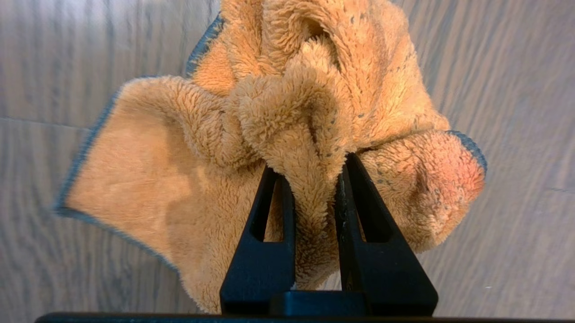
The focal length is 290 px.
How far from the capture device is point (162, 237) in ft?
0.507

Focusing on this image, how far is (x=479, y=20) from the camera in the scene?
6.41 inches

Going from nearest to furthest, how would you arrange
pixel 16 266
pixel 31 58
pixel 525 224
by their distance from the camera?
1. pixel 31 58
2. pixel 16 266
3. pixel 525 224

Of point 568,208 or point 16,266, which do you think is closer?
point 16,266

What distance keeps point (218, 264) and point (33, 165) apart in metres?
0.109

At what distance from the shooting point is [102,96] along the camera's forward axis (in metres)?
0.144

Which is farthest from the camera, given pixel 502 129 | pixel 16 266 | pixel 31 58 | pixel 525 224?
pixel 525 224

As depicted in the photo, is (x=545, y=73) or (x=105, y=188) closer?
(x=105, y=188)

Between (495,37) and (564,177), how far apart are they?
11.9 centimetres

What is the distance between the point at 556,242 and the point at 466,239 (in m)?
0.081

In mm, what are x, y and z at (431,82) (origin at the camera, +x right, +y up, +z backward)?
(85, 46, -166)

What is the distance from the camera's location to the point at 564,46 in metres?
0.176

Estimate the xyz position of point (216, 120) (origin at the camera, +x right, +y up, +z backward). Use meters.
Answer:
(-0.031, 0.018, -0.128)

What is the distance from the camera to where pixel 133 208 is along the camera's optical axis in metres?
0.152

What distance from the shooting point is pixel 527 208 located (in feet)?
0.666

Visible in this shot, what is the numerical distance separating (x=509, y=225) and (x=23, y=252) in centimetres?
31.2

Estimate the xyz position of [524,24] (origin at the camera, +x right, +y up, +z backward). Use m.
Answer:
(0.142, 0.081, -0.168)

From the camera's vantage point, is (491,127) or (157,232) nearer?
(157,232)

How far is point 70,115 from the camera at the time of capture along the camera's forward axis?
0.144 metres

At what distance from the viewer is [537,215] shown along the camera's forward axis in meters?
0.206

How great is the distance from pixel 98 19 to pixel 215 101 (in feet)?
0.234

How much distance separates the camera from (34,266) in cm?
16.2

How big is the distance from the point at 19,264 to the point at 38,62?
11.4 cm
